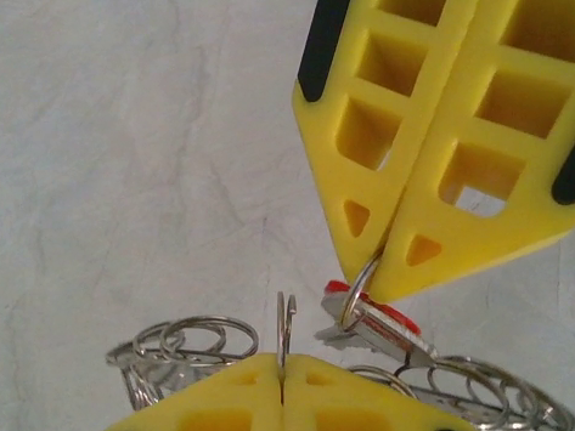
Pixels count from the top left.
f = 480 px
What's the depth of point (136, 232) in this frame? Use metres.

0.344

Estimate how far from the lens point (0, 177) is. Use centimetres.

39.2

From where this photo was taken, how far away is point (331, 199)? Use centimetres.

8.4

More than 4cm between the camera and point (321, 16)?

yes

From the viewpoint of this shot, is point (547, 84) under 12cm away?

yes

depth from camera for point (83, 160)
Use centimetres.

38.8

